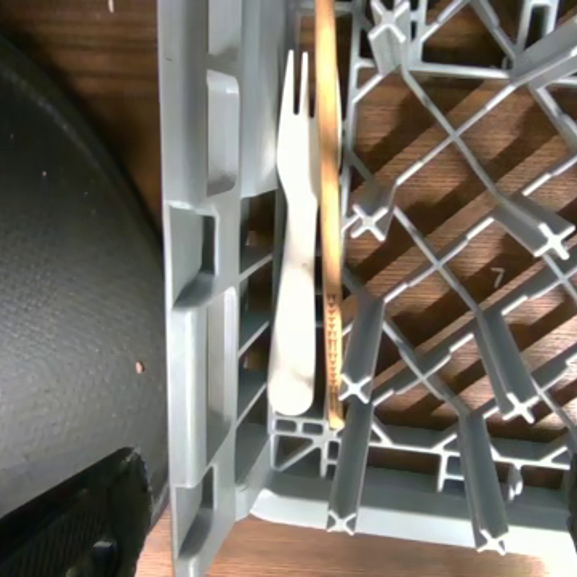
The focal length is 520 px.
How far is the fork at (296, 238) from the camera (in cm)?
23.7
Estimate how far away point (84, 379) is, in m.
0.285
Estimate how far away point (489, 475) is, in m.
0.213
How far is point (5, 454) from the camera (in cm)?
30.6
